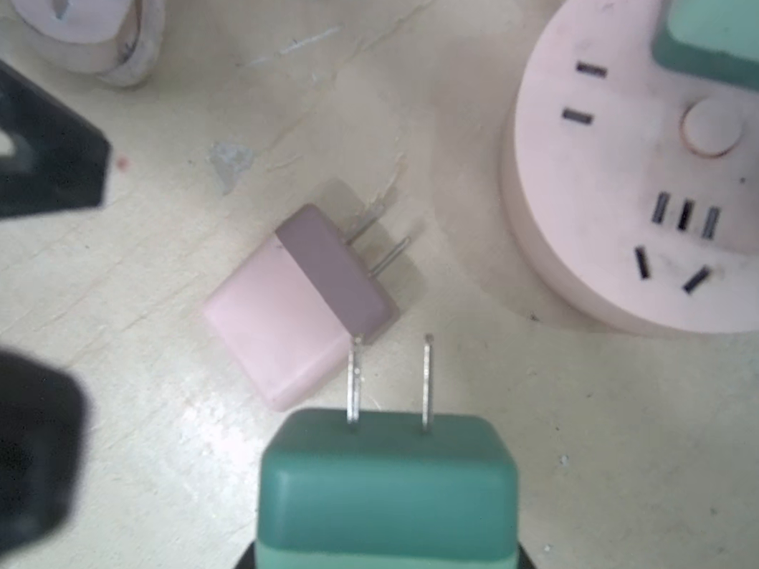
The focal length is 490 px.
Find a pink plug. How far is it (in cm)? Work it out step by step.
Location: (294, 312)
Opposite edges: (262, 244), (355, 337)
Span in pixels = sqrt((355 - 262)**2 + (337 - 244)**2) = 132 px
Real span ~ 3.7 cm
Distance from the camera = focal length * real span / span in pixels = 490 * 3.7 / 132 = 13.7 cm
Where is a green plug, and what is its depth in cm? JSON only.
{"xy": [386, 544], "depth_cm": 7.1}
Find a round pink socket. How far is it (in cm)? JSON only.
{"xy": [633, 173], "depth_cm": 12.8}
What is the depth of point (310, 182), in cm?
16.9
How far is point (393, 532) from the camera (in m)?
0.071
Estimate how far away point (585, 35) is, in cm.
13.2
